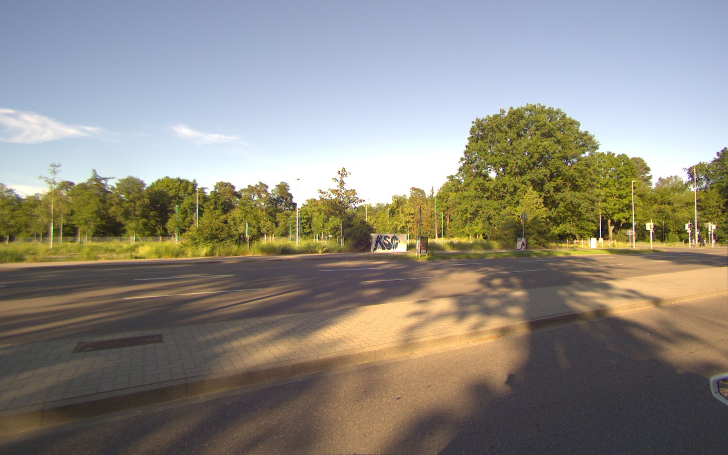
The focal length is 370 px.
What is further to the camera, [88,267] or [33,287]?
[88,267]

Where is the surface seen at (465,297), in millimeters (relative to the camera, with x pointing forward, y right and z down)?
(7514, 1985, 1302)

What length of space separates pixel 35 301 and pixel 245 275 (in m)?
5.23

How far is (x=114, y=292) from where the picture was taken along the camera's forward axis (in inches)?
341

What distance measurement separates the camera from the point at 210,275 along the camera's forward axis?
38.5 ft

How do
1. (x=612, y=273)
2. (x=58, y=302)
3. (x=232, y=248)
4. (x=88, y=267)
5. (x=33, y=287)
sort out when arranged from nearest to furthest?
(x=58, y=302) → (x=33, y=287) → (x=612, y=273) → (x=88, y=267) → (x=232, y=248)

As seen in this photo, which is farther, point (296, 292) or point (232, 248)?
point (232, 248)

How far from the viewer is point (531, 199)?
139ft

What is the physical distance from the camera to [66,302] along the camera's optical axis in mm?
7448

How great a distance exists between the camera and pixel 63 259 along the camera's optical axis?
17.9 meters

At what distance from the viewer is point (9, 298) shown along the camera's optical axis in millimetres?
7826

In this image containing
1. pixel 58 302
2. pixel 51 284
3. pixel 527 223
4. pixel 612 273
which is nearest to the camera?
pixel 58 302

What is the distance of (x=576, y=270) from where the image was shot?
538 inches

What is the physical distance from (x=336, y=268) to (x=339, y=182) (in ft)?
52.6

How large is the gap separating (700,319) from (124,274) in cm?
1469

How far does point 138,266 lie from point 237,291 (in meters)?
8.35

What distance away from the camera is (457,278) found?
11.4m

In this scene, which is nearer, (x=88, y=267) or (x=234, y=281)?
(x=234, y=281)

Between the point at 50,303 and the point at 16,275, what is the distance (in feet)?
23.1

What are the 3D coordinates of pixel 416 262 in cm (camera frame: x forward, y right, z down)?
(1667, 222, 140)

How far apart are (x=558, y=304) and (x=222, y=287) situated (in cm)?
756

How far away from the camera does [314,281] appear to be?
1046 cm

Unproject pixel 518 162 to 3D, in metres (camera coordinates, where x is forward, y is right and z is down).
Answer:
(48.06, 19.48, -8.39)
